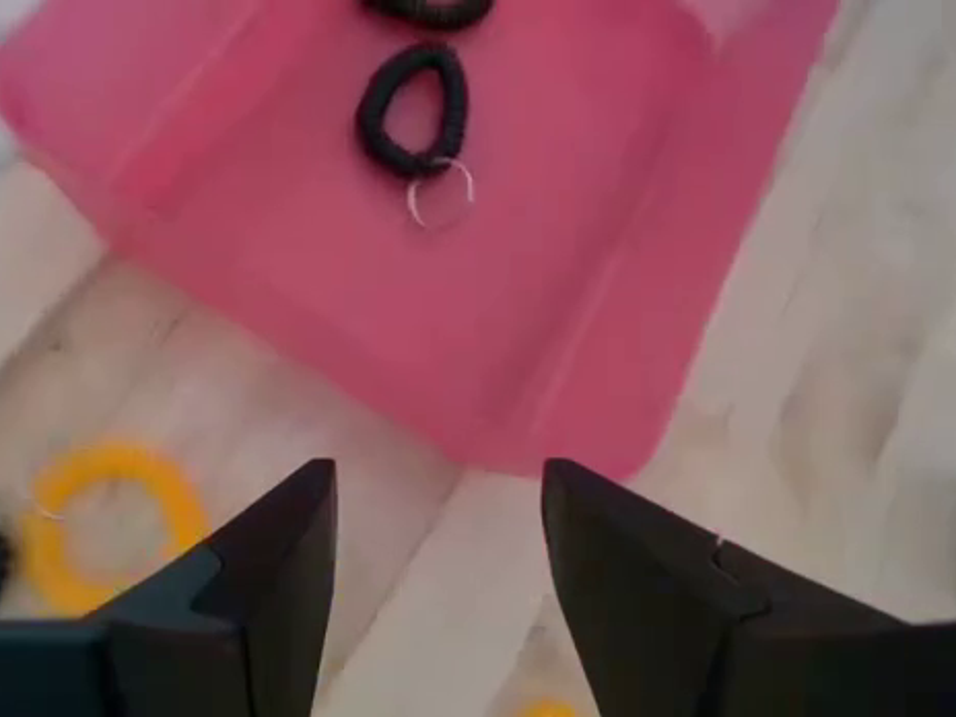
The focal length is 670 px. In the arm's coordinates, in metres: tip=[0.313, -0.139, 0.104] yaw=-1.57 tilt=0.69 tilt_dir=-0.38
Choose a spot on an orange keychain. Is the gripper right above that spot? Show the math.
Orange keychain: pixel (112, 524)
Spot straight below the gripper: (314, 532)
Error right in the picture: about -0.061 m
Error up in the picture: about 0.002 m
Picture right, in the arm's axes = (cos(yaw), sin(yaw)) = (cos(-1.57), sin(-1.57)) = (0.001, -1.000)
Picture up, in the arm's axes = (-sin(yaw), cos(yaw)) = (1.000, 0.001)
Move = error right * picture right + error up * picture up = -0.061 * (0.001, -1.000) + 0.002 * (1.000, 0.001) = (0.002, 0.061) m
New position = tip + move = (0.313, -0.139) + (0.002, 0.061) = (0.315, -0.078) m
Distance to move = sqrt(0.002^2 + 0.061^2) = 0.061 m
Lined up (within 0.02 m)? 0.061 >= 0.02, so no
